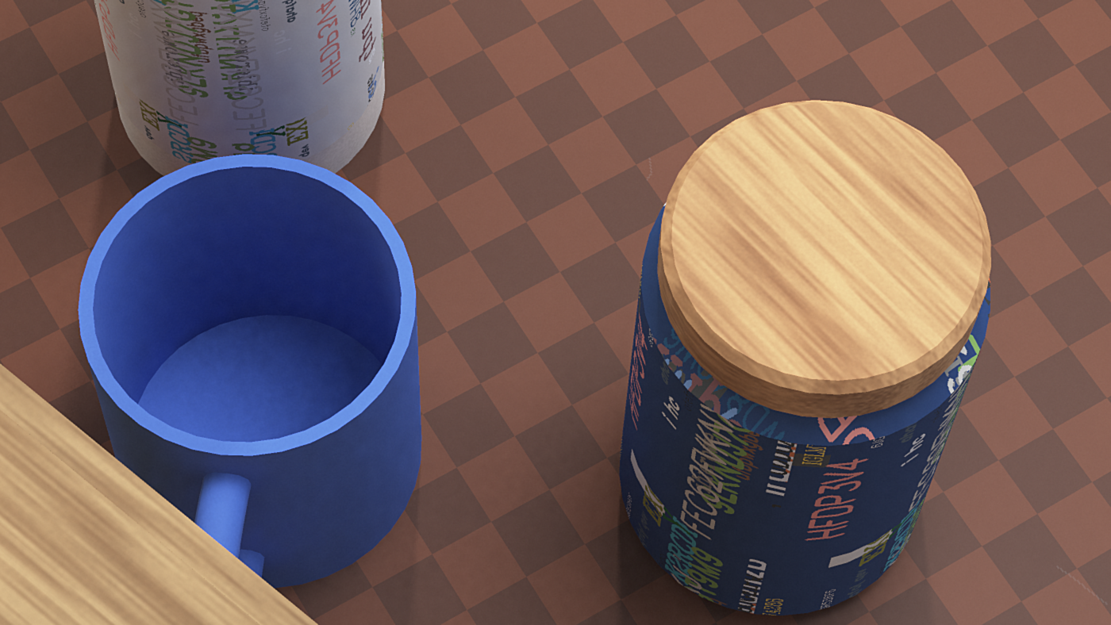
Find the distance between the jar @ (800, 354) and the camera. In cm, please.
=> approximately 54.5 cm
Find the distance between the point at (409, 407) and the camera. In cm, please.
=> approximately 62.1 cm
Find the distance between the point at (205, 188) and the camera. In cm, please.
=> approximately 61.6 cm
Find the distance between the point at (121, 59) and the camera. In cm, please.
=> approximately 65.7 cm
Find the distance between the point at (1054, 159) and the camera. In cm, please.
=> approximately 70.5 cm
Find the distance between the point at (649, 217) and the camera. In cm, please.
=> approximately 69.5 cm
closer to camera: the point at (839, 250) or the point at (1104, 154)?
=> the point at (839, 250)
